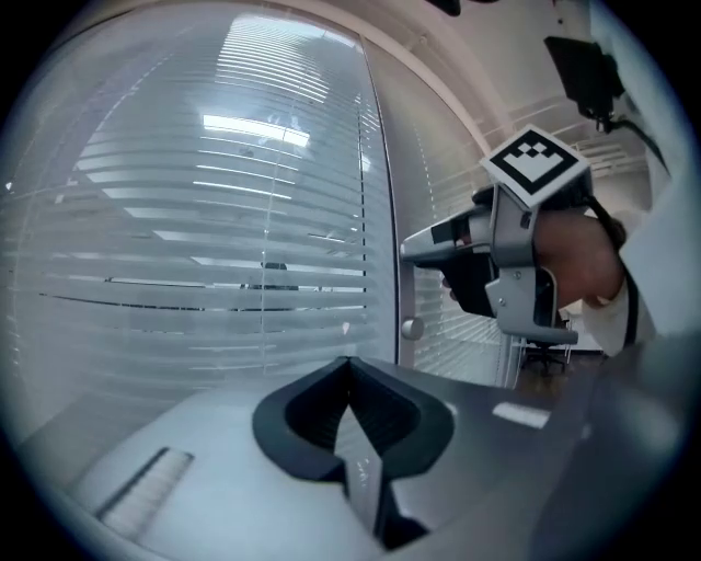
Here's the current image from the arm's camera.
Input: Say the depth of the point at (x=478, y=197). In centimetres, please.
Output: 9.6 cm
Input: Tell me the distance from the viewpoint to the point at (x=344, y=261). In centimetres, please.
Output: 17.1 cm
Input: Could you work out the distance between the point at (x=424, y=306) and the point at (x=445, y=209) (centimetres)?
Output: 21.3 cm
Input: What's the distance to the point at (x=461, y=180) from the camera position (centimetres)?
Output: 38.7 cm
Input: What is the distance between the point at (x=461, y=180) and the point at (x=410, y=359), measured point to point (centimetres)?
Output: 50.9 cm
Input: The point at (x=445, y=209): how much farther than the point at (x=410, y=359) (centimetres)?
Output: 10.5 cm
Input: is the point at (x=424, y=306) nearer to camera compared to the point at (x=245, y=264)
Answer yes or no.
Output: no
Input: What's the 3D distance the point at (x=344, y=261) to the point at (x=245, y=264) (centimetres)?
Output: 9.3 cm
